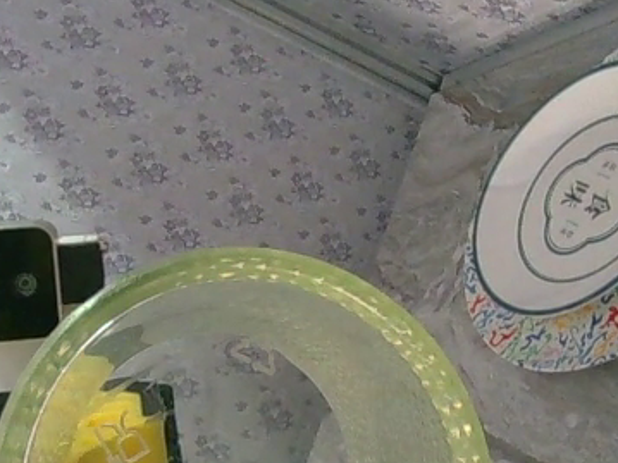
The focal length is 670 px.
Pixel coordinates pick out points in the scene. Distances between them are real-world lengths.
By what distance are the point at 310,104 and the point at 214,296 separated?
0.808 m

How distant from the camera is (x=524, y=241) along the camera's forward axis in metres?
0.572

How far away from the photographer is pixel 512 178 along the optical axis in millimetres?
609

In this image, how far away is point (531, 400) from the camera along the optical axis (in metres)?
0.526

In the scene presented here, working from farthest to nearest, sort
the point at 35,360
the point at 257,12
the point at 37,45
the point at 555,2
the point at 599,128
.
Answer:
the point at 257,12 > the point at 37,45 > the point at 555,2 > the point at 599,128 > the point at 35,360

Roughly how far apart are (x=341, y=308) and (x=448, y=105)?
2.554 feet

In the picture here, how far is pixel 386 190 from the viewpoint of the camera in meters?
0.913

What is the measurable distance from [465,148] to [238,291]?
0.700 m

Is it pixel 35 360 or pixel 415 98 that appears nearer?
pixel 35 360

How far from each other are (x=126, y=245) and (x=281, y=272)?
72.7 cm

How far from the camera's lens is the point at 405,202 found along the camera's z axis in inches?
32.58

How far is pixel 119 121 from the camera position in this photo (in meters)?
0.778

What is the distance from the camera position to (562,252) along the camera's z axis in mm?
532

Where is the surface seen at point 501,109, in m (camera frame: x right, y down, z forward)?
(0.194, -0.124, 0.726)

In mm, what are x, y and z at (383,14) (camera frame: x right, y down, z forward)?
(83, -250, 810)

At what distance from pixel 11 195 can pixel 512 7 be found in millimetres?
566

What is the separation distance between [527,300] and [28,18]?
23.73 inches

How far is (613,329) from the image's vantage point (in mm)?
467

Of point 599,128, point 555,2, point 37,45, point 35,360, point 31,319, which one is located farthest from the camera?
point 37,45

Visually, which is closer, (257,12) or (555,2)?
(555,2)

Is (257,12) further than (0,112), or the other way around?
(257,12)

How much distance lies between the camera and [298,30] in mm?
853

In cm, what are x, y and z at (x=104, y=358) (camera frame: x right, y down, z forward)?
(-2.5, 1.5, 7.9)
